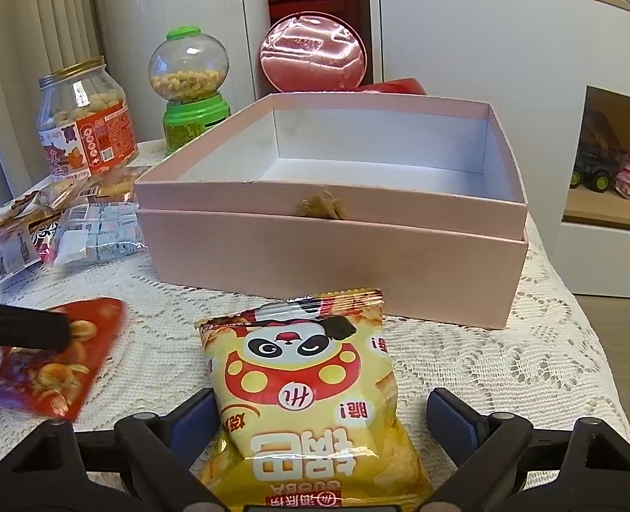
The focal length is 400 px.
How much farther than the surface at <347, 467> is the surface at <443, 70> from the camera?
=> approximately 62.0 cm
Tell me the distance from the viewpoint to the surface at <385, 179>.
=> approximately 32.7 cm
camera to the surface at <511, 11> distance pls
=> approximately 63.9 cm
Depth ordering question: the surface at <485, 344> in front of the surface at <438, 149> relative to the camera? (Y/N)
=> Y
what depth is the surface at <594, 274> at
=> approximately 91.0 cm
